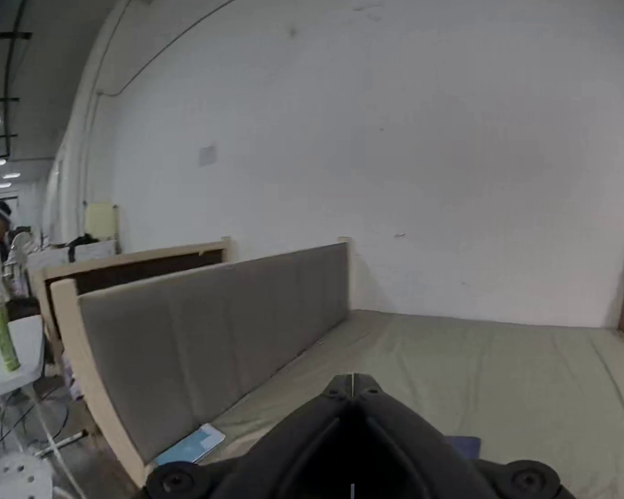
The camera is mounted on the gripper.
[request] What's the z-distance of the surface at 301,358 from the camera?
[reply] Looks like 0.810 metres.
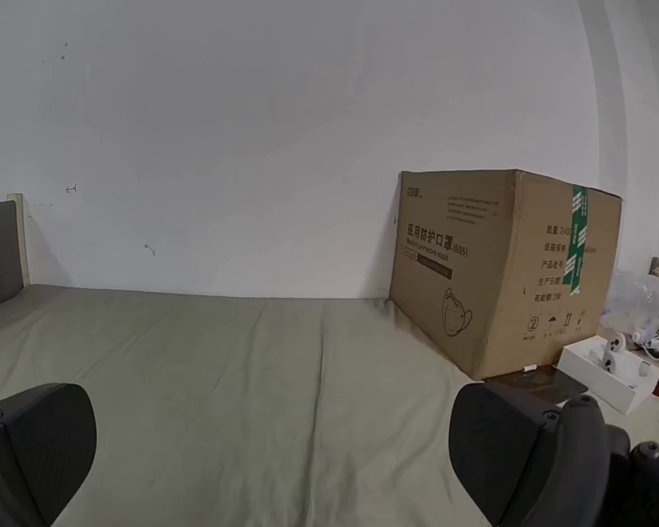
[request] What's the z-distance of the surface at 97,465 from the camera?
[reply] Looks like 0.323 metres.
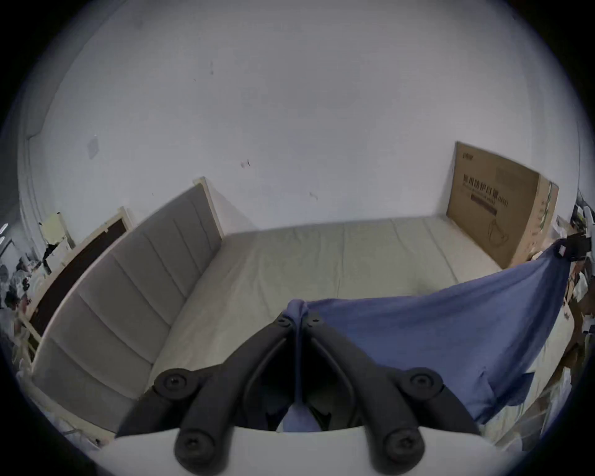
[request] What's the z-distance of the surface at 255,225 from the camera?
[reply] Looks like 1.022 metres.
